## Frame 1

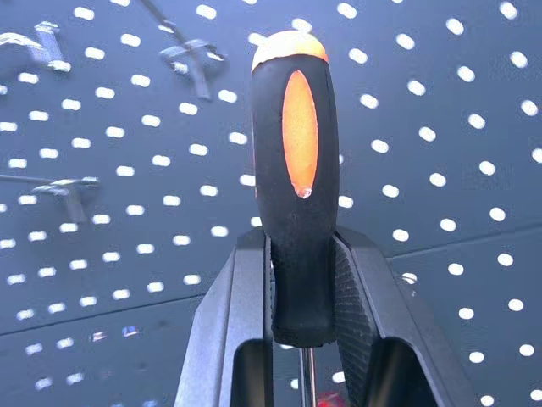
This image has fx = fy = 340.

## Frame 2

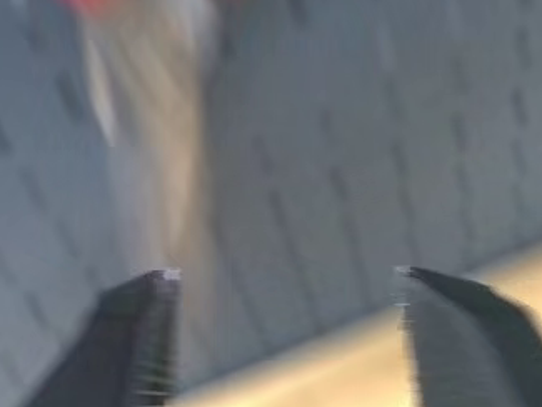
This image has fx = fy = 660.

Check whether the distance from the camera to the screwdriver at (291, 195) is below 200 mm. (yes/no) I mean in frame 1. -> yes
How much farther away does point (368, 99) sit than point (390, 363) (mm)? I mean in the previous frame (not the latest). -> Something like 111 mm.
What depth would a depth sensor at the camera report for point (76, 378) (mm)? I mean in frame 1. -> Point (76, 378) sits about 210 mm away.
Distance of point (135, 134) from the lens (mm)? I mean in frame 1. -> It's 189 mm away.
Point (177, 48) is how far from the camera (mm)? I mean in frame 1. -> It's roughly 181 mm from the lens.
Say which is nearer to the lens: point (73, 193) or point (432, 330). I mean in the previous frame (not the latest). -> That's point (432, 330).
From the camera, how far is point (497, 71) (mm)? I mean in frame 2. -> It's roughly 222 mm from the lens.
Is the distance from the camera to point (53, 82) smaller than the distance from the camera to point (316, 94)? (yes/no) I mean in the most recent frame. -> yes
